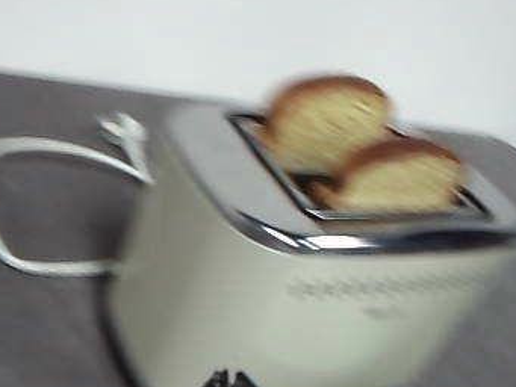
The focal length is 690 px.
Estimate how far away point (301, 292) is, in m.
0.39
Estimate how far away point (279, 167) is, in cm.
42.0
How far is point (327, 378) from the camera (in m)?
0.47
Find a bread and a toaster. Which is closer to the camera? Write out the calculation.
Bread: pixel (324, 118), depth ≈ 45.2 cm
Toaster: pixel (330, 304), depth ≈ 40.5 cm
Depths: 40.5 < 45.2
Closer: toaster
